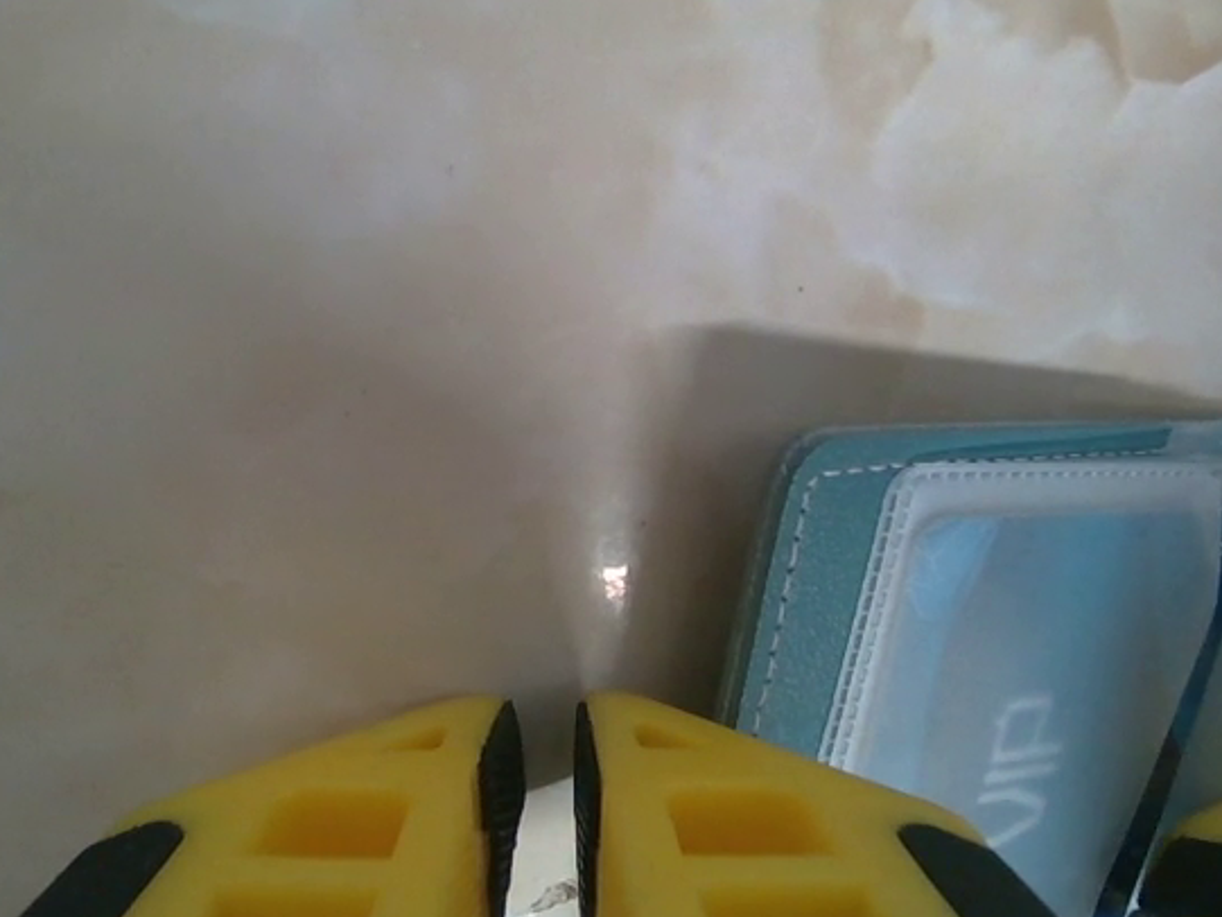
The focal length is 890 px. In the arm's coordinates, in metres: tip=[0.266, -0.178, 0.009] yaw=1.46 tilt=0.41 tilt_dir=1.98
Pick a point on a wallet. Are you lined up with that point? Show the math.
Wallet: at (1008, 624)
Where the gripper would land: (541, 731)
Offset right in the picture ≈ 0.047 m
Offset up in the picture ≈ 0.011 m
Picture right, in the arm's axes = (cos(yaw), sin(yaw)) = (cos(1.46), sin(1.46)) = (0.111, 0.994)
Picture up, in the arm's axes = (-sin(yaw), cos(yaw)) = (-0.994, 0.111)
Move = offset right × picture right + offset up × picture up = 0.047 × (0.111, 0.994) + 0.011 × (-0.994, 0.111) = (-0.006, 0.048) m
New position = tip + move = (0.266, -0.178) + (-0.006, 0.048) = (0.260, -0.130) m
Distance to move = √((-0.006)² + 0.048²) = 0.048 m
Lined up (within 0.02 m)? 0.048 ≥ 0.02, so no
